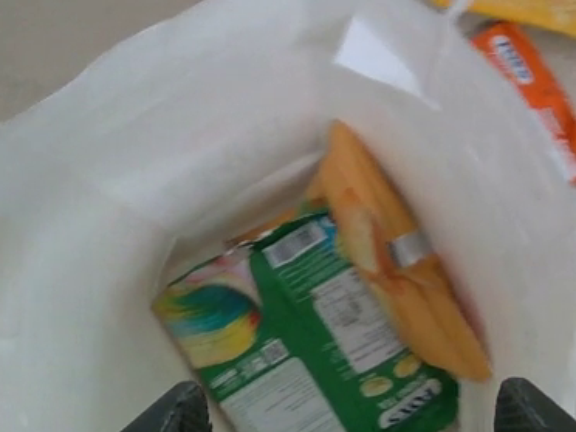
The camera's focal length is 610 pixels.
Query: For the spot at <550, 127> and the spot at <59, 0>, whose distance to the camera is larger?
Result: the spot at <59, 0>
Query: Could you tell me how far apart the spot at <168, 284> and the spot at <550, 127> really are in m?
Result: 0.285 meters
Query: Depth estimate for the spot at <559, 102>, please. (in m)
Result: 0.419 meters
Query: What's the camera depth reading for the spot at <168, 284> in m?
Result: 0.399 meters
Query: What's the distance to the spot at <109, 104> from the camera position in m?
Result: 0.235 meters
Query: Estimate the true distance between the spot at <124, 3> and the spot at <279, 412>. (in m)
Result: 0.349 meters
Query: Camera-to-spot at <279, 412> range in m?
Result: 0.370 meters
Query: Can you tell how far the spot at <124, 3> is from the camera in m?
Result: 0.506 meters
